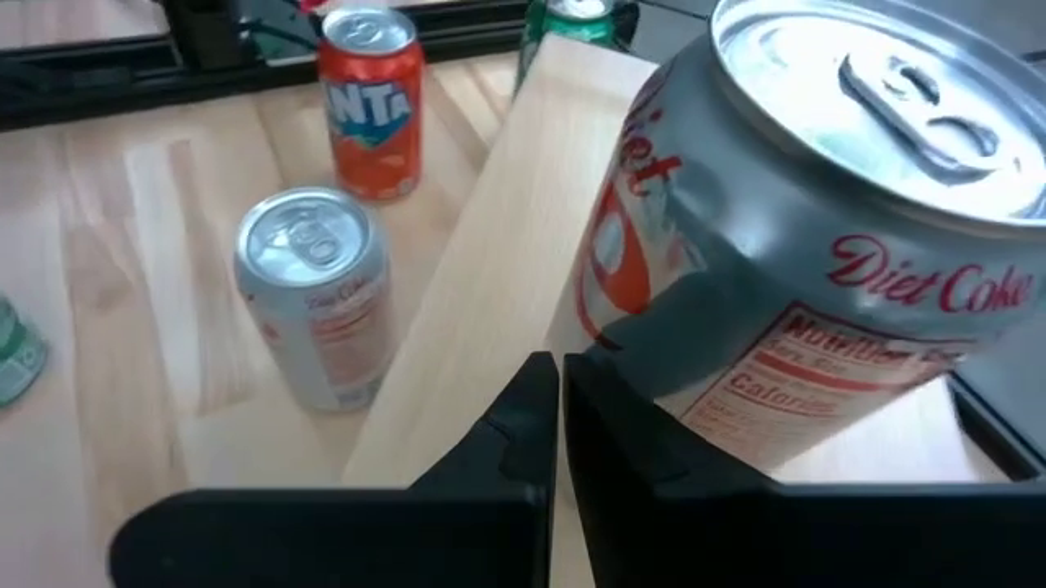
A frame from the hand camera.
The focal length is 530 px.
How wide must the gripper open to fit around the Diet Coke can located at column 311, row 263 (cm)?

5.7 cm

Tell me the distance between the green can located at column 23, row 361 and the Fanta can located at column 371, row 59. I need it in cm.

My estimate is 24.5 cm.

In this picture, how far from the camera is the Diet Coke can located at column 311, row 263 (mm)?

About 216 mm.

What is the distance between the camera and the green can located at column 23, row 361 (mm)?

Somewhere near 273 mm.

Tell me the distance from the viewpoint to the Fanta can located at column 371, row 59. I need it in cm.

Depth: 30.9 cm.

